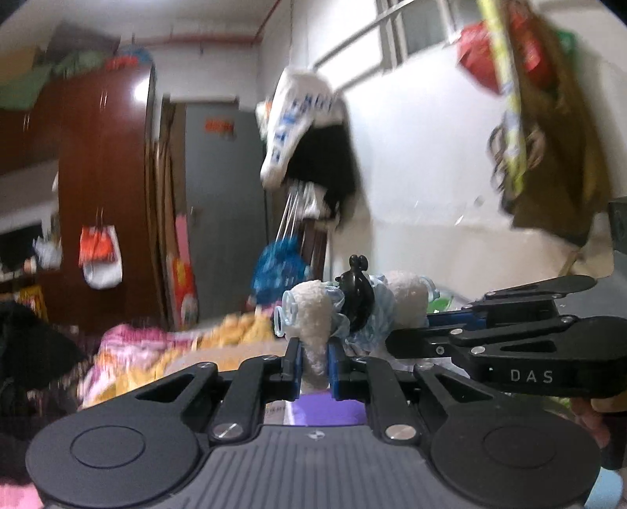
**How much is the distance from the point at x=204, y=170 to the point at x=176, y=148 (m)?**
The segment joining the point at x=204, y=170 and the point at x=176, y=148 has a length of 0.36 m.

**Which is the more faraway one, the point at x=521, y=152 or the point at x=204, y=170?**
In this photo, of the point at x=521, y=152 and the point at x=204, y=170, the more distant one is the point at x=204, y=170.

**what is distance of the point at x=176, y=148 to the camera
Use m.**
From the lens, the point at x=176, y=148 is about 2.24 m away.

